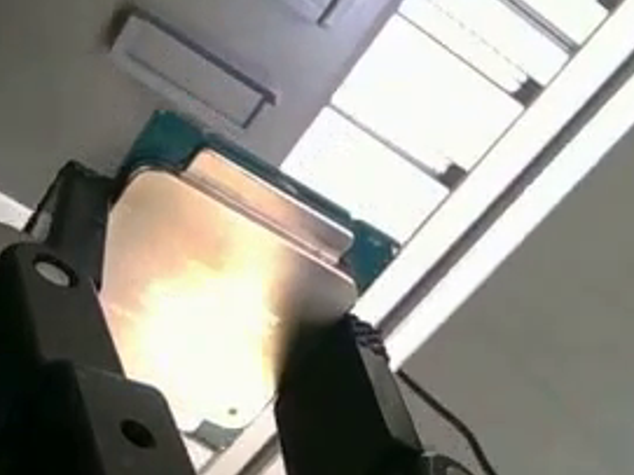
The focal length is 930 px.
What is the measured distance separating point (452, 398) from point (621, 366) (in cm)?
25.5

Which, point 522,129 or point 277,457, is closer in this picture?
point 522,129

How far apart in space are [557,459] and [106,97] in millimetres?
1376

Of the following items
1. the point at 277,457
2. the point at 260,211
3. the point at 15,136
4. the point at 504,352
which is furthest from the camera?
the point at 504,352

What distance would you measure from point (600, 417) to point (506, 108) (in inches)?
50.05

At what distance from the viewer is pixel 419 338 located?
390mm

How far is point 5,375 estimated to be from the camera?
93 mm

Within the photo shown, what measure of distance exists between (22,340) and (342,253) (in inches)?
2.50

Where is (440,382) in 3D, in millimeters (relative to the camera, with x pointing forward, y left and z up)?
(1454, -188, -225)

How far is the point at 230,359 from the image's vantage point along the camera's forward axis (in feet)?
0.49

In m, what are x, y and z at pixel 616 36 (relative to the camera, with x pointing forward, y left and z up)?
(0.342, -0.102, 0.069)

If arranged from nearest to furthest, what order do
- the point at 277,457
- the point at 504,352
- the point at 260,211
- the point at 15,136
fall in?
the point at 260,211 < the point at 15,136 < the point at 277,457 < the point at 504,352

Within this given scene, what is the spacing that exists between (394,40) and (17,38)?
0.13 metres

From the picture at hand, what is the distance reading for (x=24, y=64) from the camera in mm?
317

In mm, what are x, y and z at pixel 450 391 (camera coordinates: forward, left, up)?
(1463, -204, -241)

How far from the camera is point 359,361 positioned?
0.14 metres

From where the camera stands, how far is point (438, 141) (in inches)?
13.96

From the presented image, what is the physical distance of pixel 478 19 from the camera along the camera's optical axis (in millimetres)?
335

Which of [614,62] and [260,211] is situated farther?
[614,62]

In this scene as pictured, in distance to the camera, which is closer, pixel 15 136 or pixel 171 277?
pixel 171 277

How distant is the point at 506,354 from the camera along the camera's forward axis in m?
1.44

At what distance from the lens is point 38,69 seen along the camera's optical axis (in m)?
0.32

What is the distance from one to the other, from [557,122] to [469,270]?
0.06 meters
